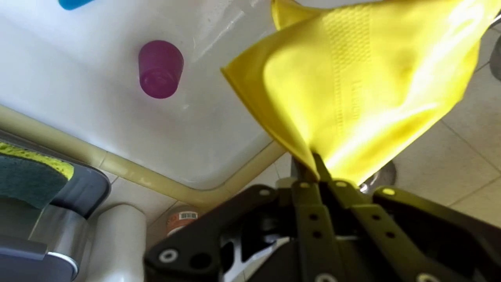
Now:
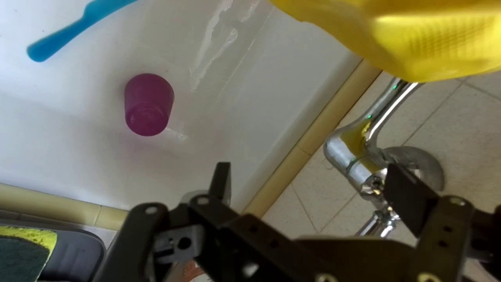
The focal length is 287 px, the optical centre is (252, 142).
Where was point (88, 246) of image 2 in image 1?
[96, 183]
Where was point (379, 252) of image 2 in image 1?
on the gripper
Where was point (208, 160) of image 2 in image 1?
[203, 129]
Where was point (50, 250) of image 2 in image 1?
[68, 179]
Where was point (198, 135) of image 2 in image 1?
[197, 106]
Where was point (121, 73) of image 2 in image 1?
[140, 36]
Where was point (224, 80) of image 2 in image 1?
[231, 61]
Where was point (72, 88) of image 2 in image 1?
[93, 40]
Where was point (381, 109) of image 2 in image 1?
hidden
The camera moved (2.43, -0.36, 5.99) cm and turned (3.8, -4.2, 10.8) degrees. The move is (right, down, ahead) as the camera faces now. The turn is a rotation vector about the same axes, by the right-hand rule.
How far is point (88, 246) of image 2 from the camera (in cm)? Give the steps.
Match in image 1: (96, 183)
Lens distortion: small
Corrected for the turn = (96, 183) rotated by (-3.8, 4.2, -10.8) degrees = (132, 227)
Disparity in x = 132 - 88 = 44 px
Pixels from centre = 132 - 252 = -120 px
Depth = (focal length · move right - pixels from centre · move ahead) / disparity = (287 · 2.43 - (-120) · 5.99) / 44 = (697.41 - (-718.8)) / 44 = 1416.21 / 44 = 32.2 cm
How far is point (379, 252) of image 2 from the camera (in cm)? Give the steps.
Match in image 1: it moves with the camera, so can't triangulate
Estimated depth ≈ 8.9 cm
